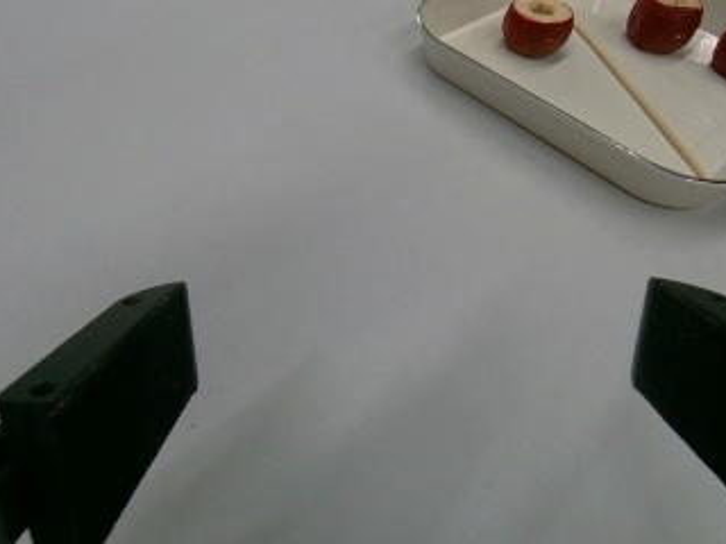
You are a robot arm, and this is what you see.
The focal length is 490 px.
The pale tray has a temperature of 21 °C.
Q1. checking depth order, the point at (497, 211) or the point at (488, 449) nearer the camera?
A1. The closer one is the point at (488, 449).

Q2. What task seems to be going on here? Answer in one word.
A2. Skewering

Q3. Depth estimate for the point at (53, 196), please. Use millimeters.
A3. It's 166 millimetres away.

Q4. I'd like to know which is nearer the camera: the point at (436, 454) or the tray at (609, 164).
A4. That would be the point at (436, 454).

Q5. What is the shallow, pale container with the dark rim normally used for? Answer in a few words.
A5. Holding or carrying items

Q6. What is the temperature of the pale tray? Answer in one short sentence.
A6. The pale tray is at 21 °C.

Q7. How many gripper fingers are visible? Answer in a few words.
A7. Two gripper fingers

